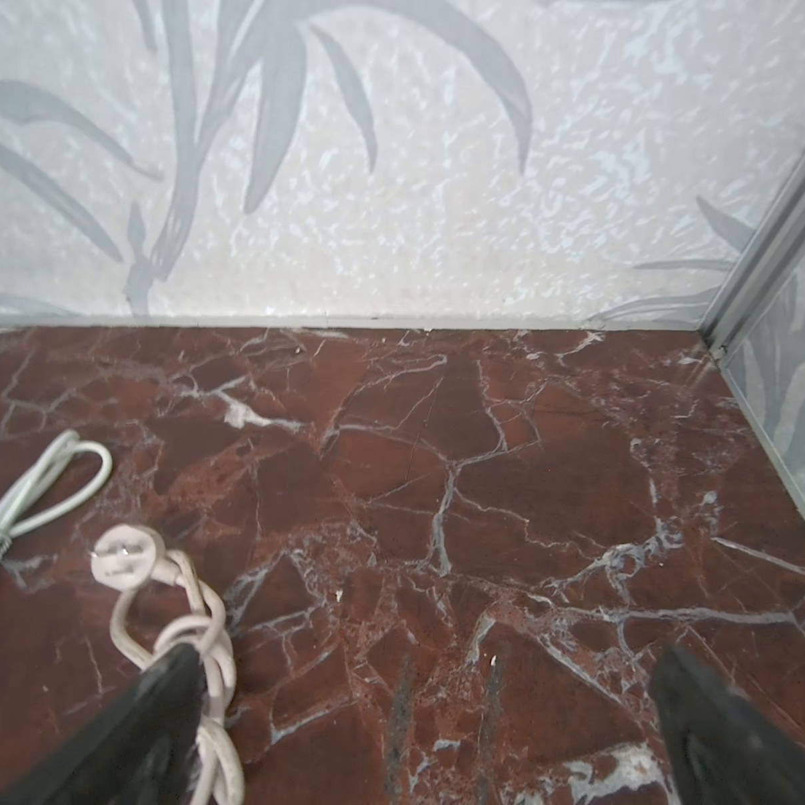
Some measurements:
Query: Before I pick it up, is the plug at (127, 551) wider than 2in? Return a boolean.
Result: False
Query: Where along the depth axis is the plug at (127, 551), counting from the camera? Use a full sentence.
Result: From where the picture was taken, the plug at (127, 551) is about 268mm away.
